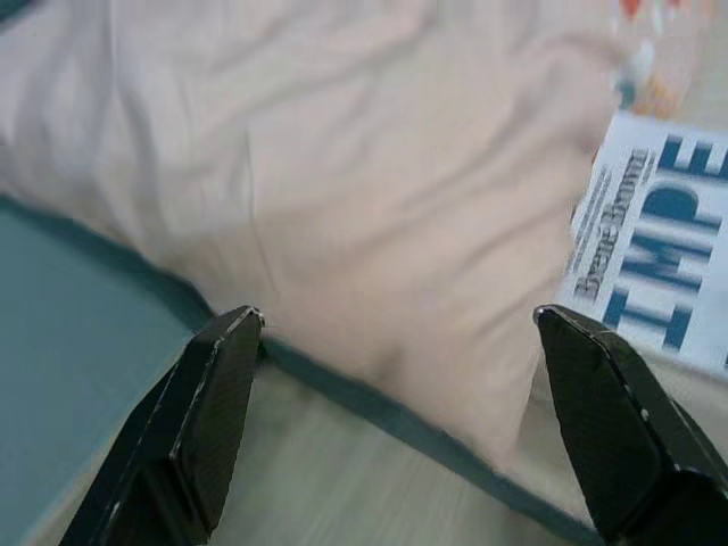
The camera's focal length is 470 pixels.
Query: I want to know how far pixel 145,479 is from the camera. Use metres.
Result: 0.065
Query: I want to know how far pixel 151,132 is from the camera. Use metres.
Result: 0.242
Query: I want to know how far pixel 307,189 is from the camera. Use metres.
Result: 0.223
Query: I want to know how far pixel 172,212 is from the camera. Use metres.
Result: 0.249
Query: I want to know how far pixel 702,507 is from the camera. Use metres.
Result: 0.064
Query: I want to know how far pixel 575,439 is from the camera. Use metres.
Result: 0.091
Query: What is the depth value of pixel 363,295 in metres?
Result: 0.226
